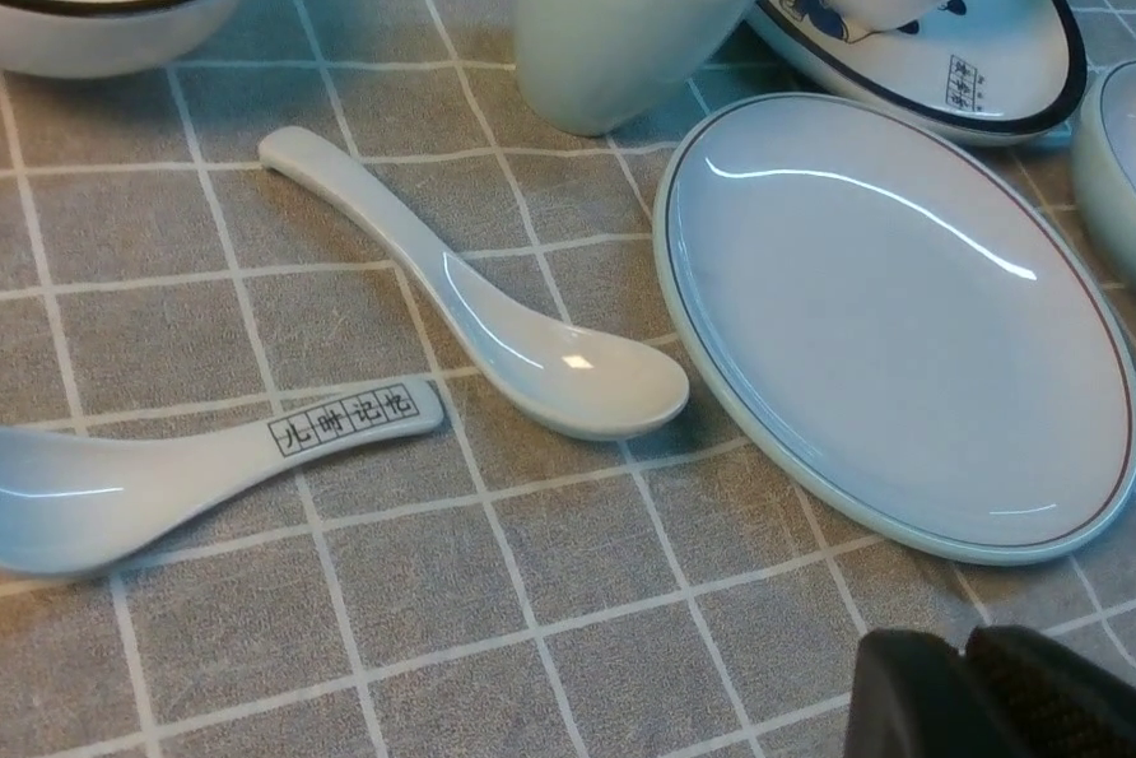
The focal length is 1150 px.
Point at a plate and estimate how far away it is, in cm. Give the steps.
Pixel: (898, 329)
Opposite edges: (695, 127), (1099, 531)
Apparent span = √((1099 − 695)² + (531 − 127)²) = 571 px
Actual span ≈ 18.1 cm
Depth = focal length × actual span ÷ apparent span = 1150 × 18.1 ÷ 571 = 36.5 cm
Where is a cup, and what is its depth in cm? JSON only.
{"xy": [627, 13], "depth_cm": 33.6}
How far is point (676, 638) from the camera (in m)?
0.308
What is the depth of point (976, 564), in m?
0.340
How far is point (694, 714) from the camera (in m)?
0.299
